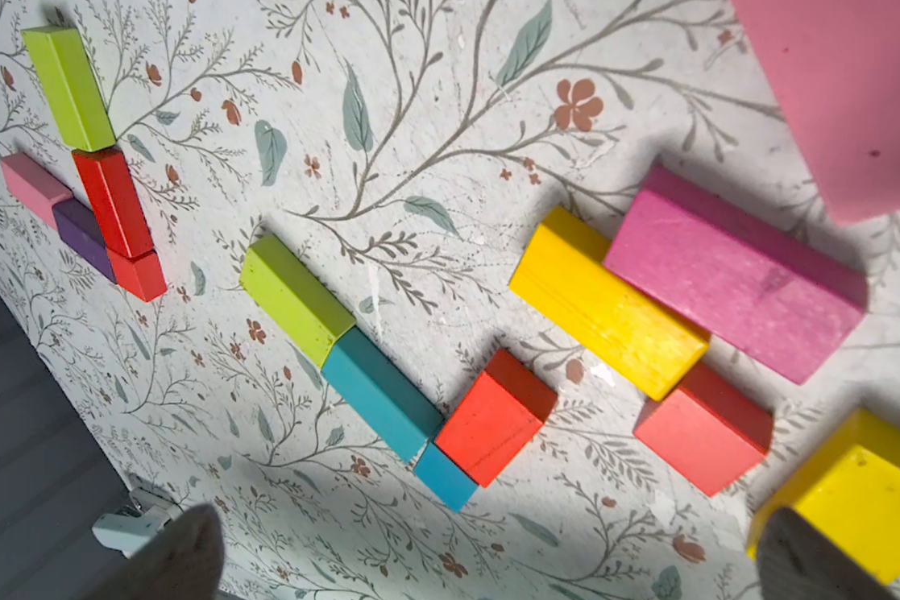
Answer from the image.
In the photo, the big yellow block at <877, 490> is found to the right of the gripper.
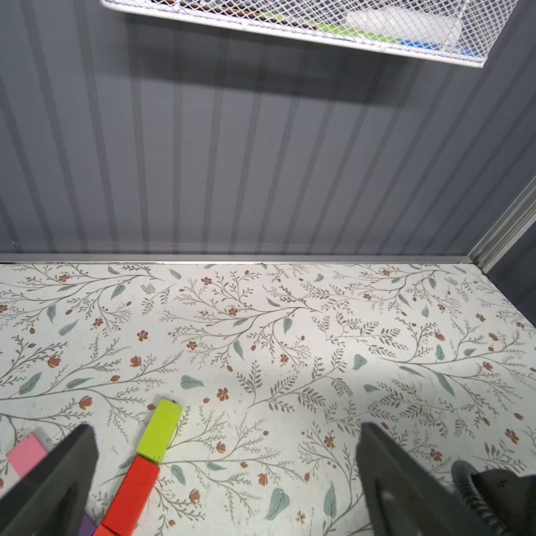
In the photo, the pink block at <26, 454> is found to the left of the gripper.
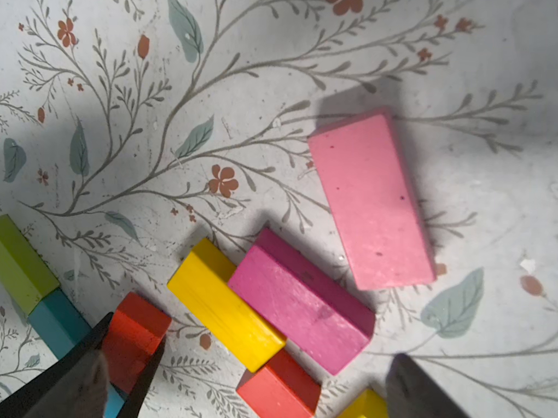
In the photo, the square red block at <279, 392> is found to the right of the gripper.
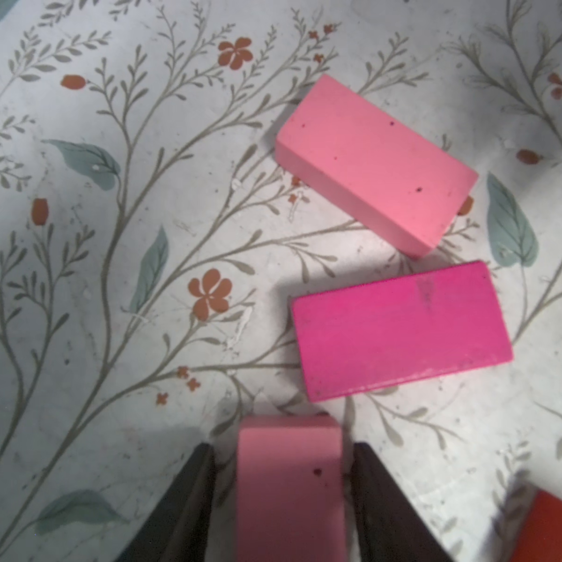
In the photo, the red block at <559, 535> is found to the right of the gripper.
